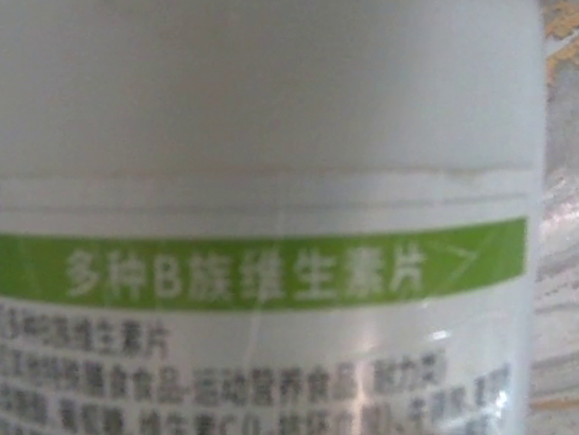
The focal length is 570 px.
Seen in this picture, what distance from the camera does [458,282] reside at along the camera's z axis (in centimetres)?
4.7

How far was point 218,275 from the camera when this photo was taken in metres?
0.042

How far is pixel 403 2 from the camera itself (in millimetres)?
46

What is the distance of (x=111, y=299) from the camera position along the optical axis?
0.140 feet

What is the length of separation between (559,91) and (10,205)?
4.22 inches

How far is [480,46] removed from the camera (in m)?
0.049

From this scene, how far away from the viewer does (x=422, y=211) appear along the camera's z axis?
4.5cm

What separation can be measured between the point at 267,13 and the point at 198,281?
0.067 ft

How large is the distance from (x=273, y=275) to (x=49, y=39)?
0.025m

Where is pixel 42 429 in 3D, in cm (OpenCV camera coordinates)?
(-2.1, 1.8, 4.5)

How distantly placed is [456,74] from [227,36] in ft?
0.062

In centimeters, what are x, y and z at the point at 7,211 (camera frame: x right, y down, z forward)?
(-2.3, 0.0, 4.5)

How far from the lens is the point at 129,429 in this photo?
0.141 ft

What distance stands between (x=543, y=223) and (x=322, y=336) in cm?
9.9

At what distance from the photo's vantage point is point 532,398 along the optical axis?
0.473 feet

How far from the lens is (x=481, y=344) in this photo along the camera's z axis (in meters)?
0.049

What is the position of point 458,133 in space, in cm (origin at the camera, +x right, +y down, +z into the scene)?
(1.4, -0.7, 4.7)
